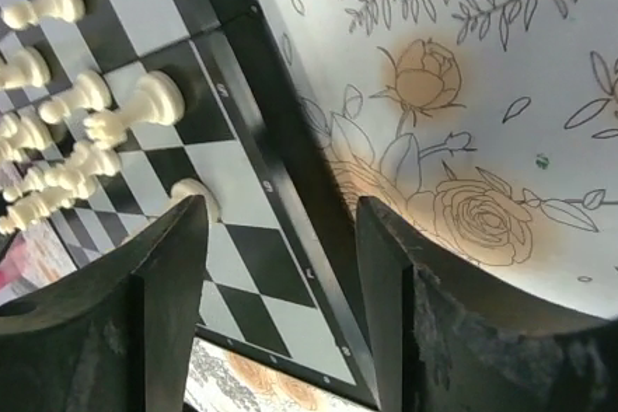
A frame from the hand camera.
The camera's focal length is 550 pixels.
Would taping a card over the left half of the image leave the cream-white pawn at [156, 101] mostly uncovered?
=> no
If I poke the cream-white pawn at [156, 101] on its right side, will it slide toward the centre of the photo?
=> no
